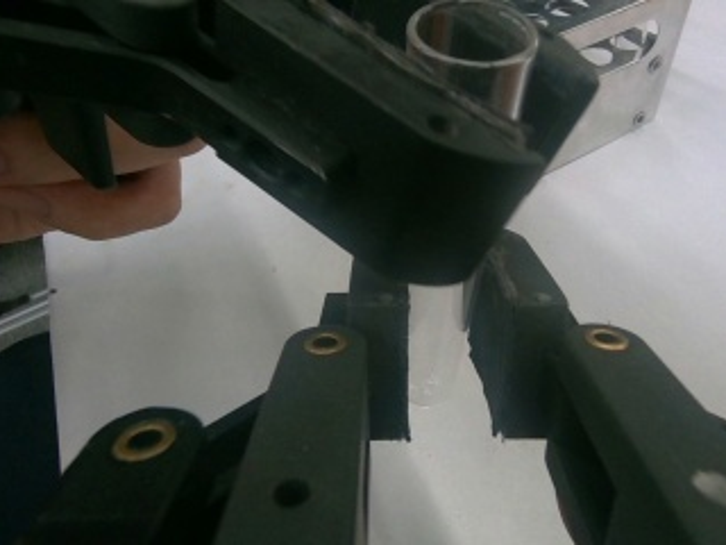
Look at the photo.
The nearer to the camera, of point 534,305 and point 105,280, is point 534,305.
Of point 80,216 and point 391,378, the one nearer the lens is point 391,378.
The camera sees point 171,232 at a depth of 27.4 cm.
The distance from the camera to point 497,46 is 6.5 cm.
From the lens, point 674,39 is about 23.2 cm away.
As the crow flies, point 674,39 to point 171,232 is 27.7 cm.
